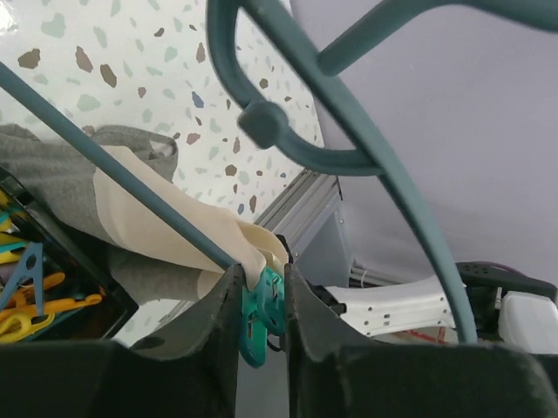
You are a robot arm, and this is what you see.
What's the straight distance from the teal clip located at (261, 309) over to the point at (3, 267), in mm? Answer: Roughly 231 mm in a straight line.
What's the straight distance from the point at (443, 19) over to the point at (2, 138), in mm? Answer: Roughly 482 mm in a straight line.
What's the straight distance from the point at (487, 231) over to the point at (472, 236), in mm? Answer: Roughly 28 mm in a straight line.
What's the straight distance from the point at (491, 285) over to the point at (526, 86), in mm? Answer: Roughly 259 mm in a straight line.
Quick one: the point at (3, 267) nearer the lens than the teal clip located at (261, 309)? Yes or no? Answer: no
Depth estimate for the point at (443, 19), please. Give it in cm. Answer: 42.2 cm.
